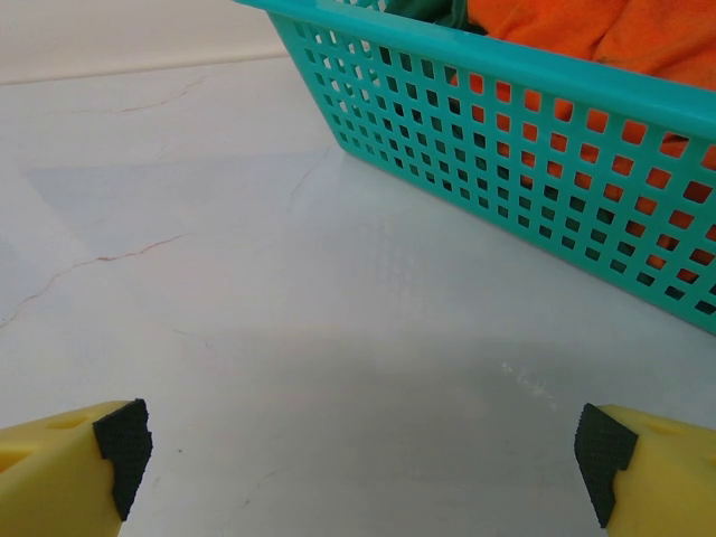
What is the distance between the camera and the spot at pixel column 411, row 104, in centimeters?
18.5 centimeters

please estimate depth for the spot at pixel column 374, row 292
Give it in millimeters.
208 millimeters

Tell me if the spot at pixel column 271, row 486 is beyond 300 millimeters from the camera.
no

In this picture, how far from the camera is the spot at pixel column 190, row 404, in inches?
7.2 inches

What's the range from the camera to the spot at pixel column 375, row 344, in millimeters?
190 millimeters

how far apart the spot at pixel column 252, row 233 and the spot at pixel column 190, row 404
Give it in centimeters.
9.9 centimeters

